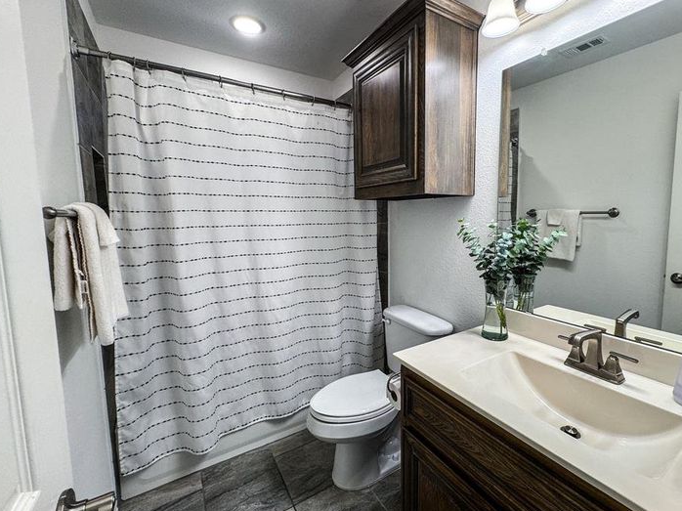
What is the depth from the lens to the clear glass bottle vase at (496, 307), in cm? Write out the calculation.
Edges: (494, 282), (494, 341)
Real span across the line of sight ≈ 22.6 cm
Span in pixels = 341 − 282 = 59 px
Focal length ≈ 310 px
Depth = focal length × real span / span in pixels = 310 × 22.6 / 59 = 118.7 cm
